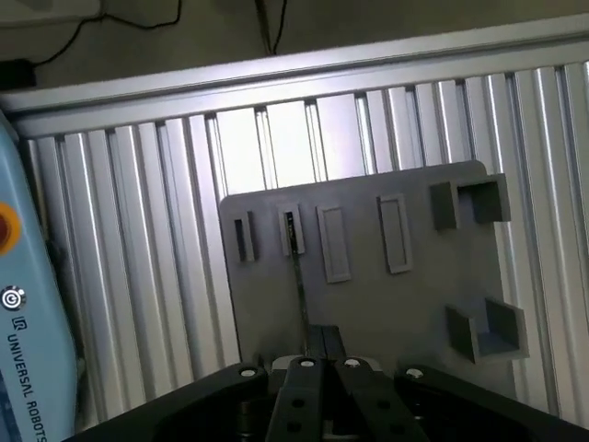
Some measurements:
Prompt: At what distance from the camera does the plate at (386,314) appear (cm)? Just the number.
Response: 27.8

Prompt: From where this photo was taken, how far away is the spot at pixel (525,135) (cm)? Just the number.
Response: 28.6

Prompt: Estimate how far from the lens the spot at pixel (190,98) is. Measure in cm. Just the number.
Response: 28.3

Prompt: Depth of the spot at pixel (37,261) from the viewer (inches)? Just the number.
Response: 9.7

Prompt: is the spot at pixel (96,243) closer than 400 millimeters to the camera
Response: Yes

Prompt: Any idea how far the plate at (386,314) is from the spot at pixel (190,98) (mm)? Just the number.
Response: 227

